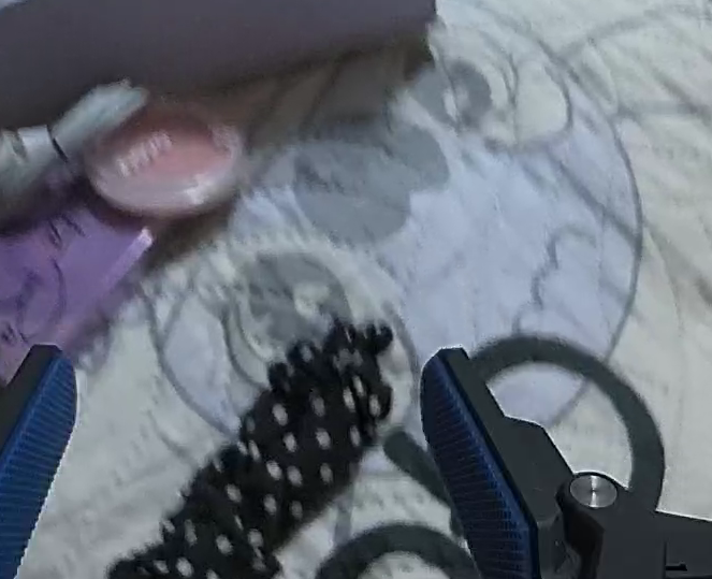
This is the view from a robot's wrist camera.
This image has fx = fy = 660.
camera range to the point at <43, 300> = 18cm.
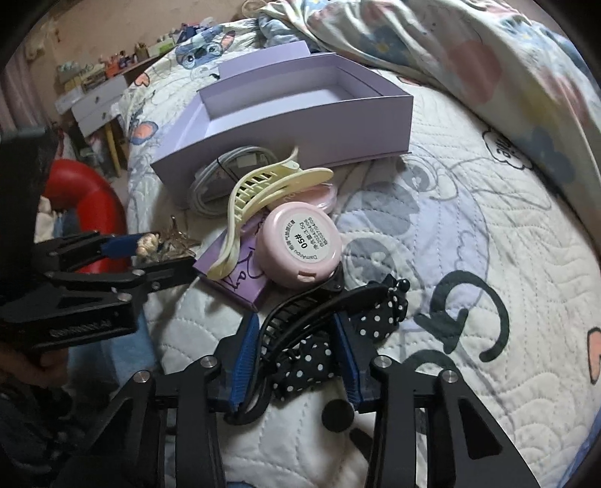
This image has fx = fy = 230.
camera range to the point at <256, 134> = 15cm.
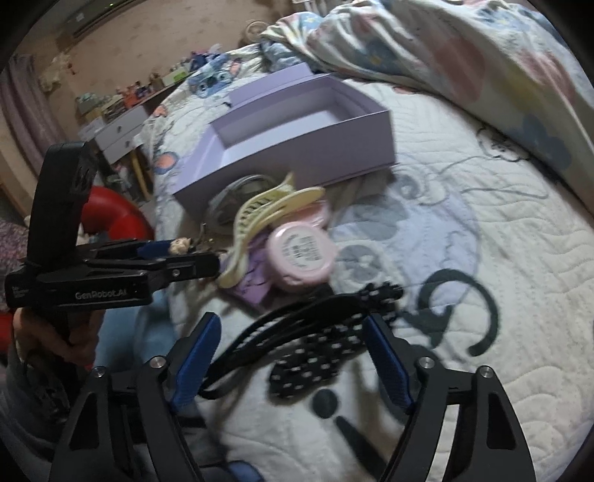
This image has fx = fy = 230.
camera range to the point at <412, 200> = 18cm.
